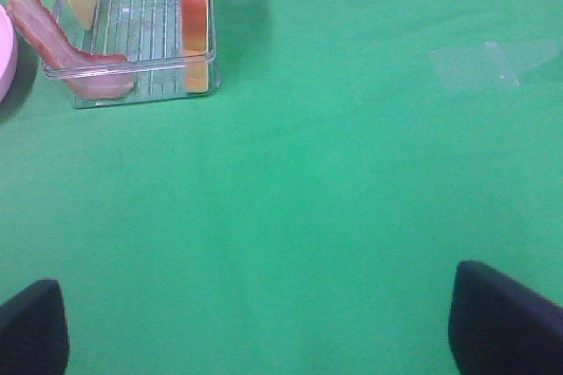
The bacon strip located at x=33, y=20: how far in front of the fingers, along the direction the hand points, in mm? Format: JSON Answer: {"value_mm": 304}
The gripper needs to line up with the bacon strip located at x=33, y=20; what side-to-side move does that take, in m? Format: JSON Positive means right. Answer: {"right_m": -0.150}
